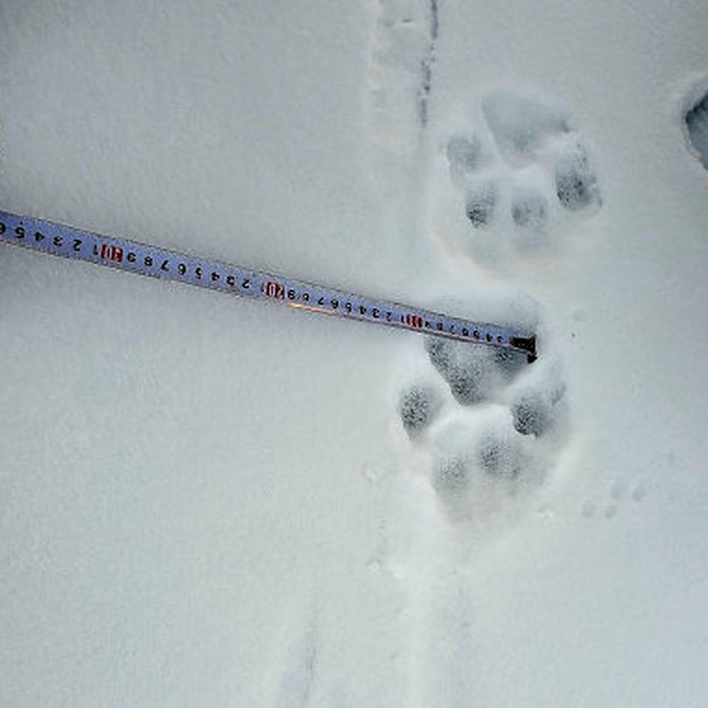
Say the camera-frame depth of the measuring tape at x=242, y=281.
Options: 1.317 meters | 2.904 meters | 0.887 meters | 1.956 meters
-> 0.887 meters
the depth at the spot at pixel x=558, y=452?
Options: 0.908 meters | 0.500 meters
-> 0.908 meters
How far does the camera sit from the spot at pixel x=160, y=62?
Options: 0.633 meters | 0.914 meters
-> 0.914 meters
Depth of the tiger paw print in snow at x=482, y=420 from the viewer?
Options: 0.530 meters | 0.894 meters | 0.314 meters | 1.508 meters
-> 0.894 meters
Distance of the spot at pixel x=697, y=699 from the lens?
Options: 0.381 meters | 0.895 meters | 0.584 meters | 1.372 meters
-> 0.895 meters
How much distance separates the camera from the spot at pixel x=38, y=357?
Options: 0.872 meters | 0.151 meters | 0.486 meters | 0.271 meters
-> 0.872 meters
